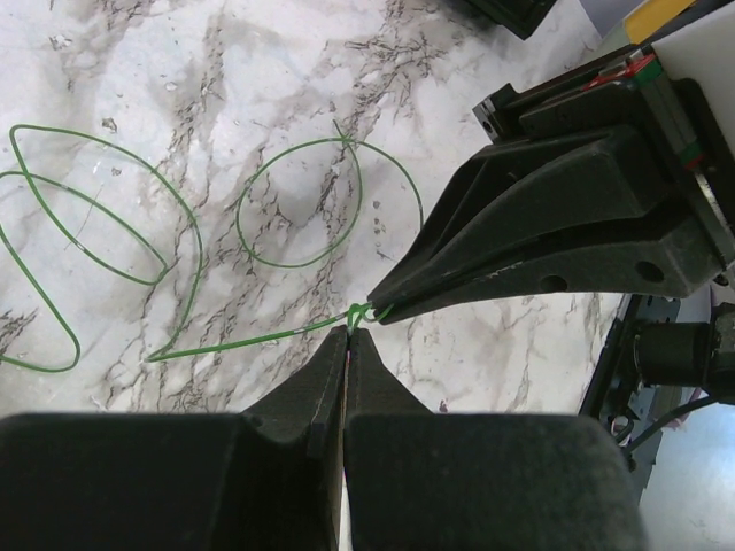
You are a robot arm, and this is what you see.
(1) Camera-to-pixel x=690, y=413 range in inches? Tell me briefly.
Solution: Roughly 20.2 in from the viewpoint.
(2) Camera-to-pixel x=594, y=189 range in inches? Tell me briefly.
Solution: Roughly 4.7 in from the viewpoint.
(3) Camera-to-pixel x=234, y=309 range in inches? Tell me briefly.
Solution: Roughly 10.2 in from the viewpoint.
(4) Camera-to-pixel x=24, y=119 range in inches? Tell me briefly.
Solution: Roughly 8.5 in from the viewpoint.
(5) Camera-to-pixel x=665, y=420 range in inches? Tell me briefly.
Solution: Roughly 15.5 in from the viewpoint.
